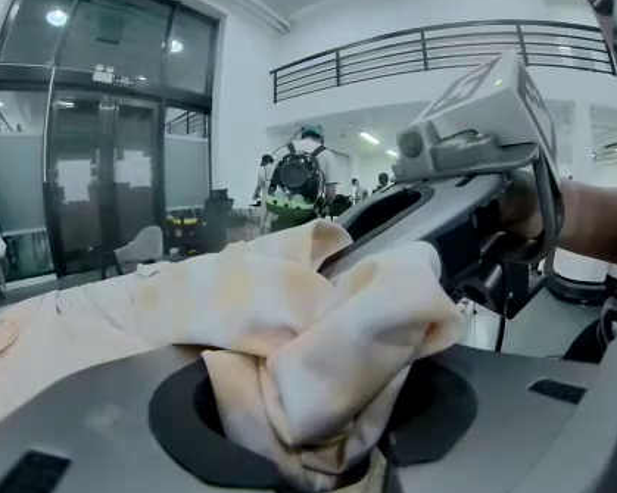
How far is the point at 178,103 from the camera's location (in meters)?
2.909

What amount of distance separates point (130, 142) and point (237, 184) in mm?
1955

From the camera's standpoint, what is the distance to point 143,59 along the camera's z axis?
7.252 ft

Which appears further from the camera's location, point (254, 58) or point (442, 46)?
point (254, 58)

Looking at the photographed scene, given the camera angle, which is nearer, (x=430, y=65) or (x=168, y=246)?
(x=430, y=65)

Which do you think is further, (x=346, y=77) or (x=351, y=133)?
(x=351, y=133)

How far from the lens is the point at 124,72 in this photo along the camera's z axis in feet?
6.788

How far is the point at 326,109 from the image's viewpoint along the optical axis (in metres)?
3.445

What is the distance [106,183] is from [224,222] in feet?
5.948

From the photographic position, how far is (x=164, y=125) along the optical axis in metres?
2.796

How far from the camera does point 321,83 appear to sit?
3409 millimetres

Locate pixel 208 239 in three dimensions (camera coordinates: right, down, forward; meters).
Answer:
(-1.295, -0.075, 2.743)

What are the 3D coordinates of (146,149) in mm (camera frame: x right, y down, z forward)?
(-2457, -1398, 2703)

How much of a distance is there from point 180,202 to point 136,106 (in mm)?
1676

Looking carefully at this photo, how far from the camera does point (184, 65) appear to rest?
9.094 feet

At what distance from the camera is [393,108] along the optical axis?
296.8 cm

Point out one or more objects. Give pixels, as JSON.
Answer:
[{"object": "tablecloth", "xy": [324, 348]}]

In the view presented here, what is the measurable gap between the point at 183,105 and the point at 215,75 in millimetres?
842
